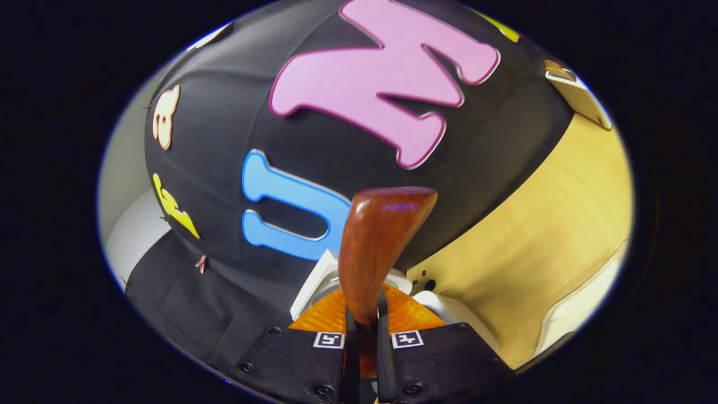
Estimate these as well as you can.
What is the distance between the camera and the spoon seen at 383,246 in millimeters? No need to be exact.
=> 71 mm
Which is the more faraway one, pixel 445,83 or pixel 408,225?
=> pixel 445,83
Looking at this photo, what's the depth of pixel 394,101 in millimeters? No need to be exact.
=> 237 mm
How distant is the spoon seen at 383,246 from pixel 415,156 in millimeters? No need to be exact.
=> 280 mm
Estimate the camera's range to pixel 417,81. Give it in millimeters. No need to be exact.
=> 211 mm
